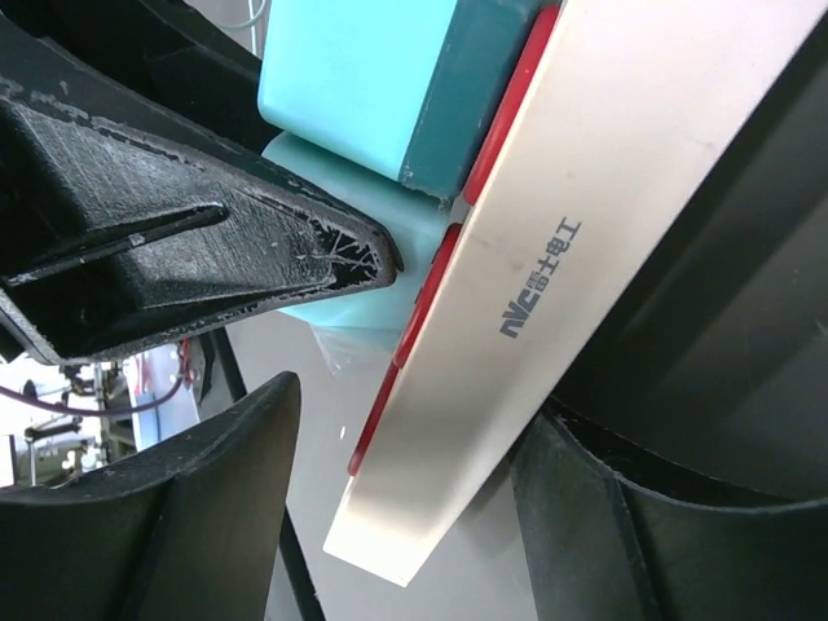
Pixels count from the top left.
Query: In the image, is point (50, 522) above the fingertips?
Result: No.
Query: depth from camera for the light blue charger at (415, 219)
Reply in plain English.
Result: I'd estimate 105 mm.
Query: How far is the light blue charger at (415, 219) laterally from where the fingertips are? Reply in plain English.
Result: Roughly 4 mm right for the light blue charger at (415, 219).
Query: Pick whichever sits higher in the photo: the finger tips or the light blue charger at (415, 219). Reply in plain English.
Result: In the photo, the light blue charger at (415, 219) appears higher than the finger tips.
